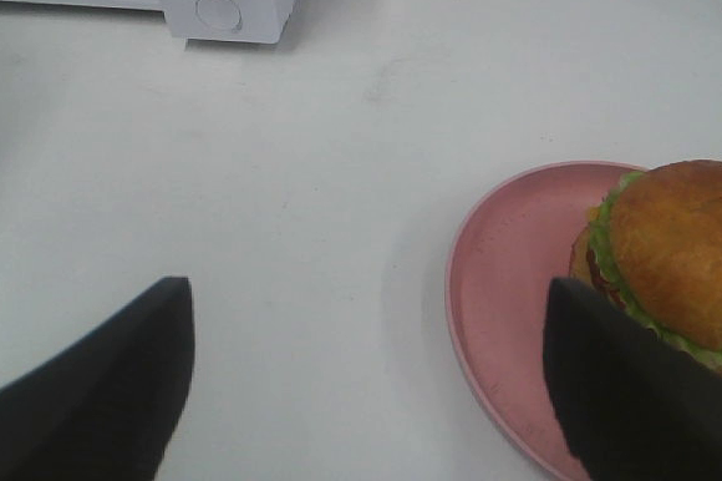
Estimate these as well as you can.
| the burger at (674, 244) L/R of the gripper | Right. |
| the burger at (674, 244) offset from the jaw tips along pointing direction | 197 mm. |
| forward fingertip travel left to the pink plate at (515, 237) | 256 mm. |
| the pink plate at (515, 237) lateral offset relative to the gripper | Right by 99 mm. |
